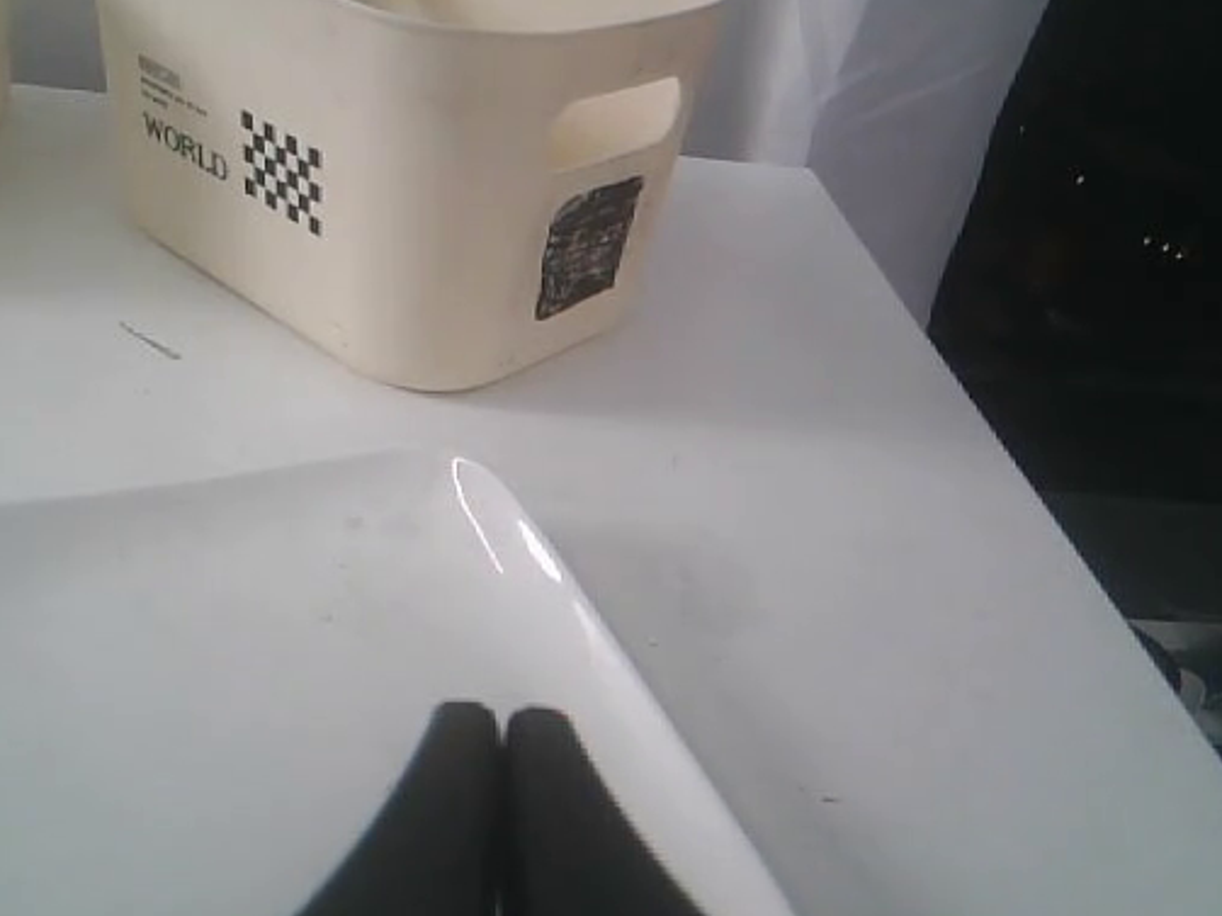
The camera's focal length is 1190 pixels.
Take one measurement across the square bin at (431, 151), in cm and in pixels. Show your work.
True size ≈ 24.4 cm
Edges: (120, 162), (676, 162)
Size in the image = 676 - 120 = 556 px
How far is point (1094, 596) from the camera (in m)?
0.422
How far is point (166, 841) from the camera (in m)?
0.294
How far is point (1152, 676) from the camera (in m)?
0.390
